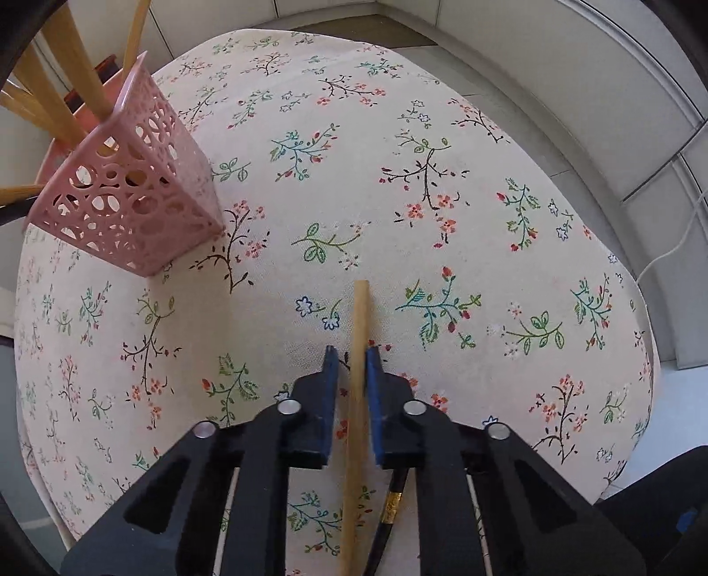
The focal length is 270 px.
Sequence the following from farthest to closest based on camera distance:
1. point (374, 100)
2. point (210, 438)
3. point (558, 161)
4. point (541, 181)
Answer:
1. point (558, 161)
2. point (374, 100)
3. point (541, 181)
4. point (210, 438)

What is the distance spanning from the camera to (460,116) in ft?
0.548

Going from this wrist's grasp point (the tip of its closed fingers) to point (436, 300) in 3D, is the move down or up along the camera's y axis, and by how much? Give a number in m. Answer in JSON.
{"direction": "up", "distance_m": 0.030}

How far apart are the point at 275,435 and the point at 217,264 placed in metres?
0.108

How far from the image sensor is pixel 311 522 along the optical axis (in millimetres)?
103

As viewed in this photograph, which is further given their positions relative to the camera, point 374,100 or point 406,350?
point 374,100

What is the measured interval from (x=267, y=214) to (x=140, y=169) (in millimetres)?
80

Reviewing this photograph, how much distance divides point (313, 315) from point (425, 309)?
0.055m

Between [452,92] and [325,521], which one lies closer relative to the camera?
[325,521]

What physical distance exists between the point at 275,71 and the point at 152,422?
307 millimetres

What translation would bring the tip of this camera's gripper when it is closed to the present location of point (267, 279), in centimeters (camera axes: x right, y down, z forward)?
(-4.5, -4.0, 0.7)

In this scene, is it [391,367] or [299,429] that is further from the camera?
[391,367]

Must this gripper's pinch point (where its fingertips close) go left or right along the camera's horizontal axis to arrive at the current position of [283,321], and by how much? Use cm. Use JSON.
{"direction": "left", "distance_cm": 3.5}

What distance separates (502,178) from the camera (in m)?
0.151

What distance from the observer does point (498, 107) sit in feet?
1.724

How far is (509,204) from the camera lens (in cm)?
14.6

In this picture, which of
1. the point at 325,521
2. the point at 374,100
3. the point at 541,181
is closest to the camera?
the point at 325,521

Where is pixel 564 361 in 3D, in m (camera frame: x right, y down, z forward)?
(0.123, 0.042, 0.120)

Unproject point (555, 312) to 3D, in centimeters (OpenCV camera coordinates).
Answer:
(11.7, 1.3, 12.8)

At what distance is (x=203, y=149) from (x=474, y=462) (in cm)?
24.3

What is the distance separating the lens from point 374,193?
14.9cm

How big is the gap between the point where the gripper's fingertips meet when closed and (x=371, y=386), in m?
0.033

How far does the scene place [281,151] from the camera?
0.526 ft

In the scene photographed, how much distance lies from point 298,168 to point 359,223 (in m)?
0.056

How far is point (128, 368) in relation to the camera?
12.5 centimetres

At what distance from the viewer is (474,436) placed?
71mm

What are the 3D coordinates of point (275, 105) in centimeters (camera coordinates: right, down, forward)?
(-6.3, -14.7, 17.5)
